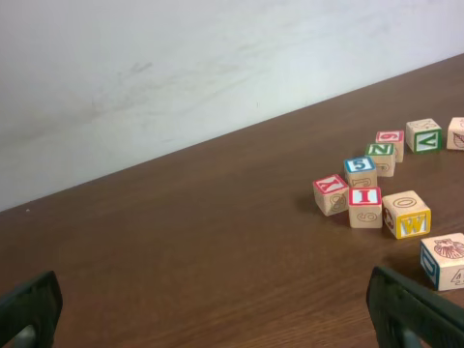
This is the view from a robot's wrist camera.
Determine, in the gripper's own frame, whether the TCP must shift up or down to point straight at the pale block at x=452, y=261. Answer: Down.
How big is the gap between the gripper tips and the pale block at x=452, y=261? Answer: Approx. 22.8 centimetres.
